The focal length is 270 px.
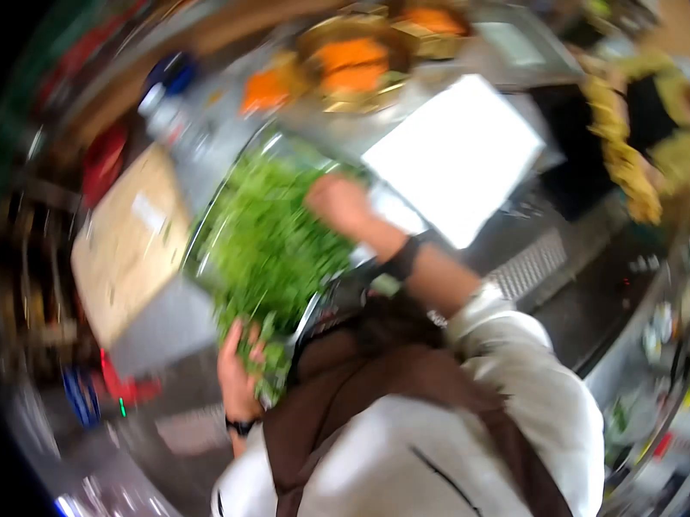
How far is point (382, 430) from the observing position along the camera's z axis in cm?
17.4

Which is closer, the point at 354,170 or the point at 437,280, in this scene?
the point at 437,280

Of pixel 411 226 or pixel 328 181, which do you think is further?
pixel 411 226

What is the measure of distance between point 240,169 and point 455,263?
0.444 m

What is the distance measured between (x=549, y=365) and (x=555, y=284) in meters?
1.713

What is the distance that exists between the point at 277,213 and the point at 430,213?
0.954 ft

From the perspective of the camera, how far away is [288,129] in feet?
1.747

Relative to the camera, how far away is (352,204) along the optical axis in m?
0.375

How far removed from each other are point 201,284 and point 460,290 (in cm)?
49.6

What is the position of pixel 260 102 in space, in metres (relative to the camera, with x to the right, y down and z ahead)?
(-0.213, -0.371, 0.539)

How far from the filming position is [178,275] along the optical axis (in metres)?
0.490

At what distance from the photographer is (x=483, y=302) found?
0.297 metres

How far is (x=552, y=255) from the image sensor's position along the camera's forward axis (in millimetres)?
1393

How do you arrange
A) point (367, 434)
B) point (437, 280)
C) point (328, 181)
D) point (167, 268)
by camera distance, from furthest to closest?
1. point (167, 268)
2. point (328, 181)
3. point (437, 280)
4. point (367, 434)

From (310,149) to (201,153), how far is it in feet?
0.886

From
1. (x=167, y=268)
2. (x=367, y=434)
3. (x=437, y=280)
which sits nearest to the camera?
(x=367, y=434)

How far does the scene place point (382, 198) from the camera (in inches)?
20.66

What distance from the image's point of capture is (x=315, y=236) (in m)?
0.460

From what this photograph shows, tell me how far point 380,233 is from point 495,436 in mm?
292

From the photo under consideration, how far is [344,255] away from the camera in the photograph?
0.471 metres

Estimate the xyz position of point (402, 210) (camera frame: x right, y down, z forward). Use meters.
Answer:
(0.113, -0.096, 0.515)

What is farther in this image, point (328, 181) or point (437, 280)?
point (328, 181)

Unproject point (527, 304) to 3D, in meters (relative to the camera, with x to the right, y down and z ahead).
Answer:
(1.124, 0.300, 1.347)
